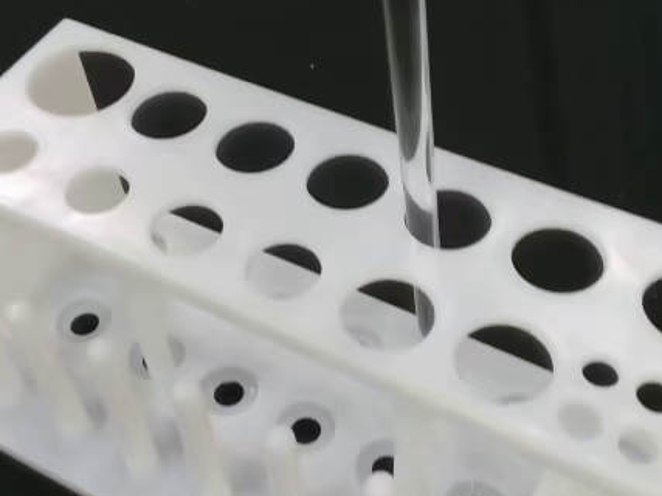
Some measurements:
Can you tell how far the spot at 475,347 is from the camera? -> 312mm
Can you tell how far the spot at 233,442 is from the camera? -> 290mm
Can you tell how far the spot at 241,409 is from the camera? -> 299mm
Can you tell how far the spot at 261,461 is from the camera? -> 285mm
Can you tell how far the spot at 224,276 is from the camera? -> 227mm
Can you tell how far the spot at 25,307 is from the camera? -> 246mm
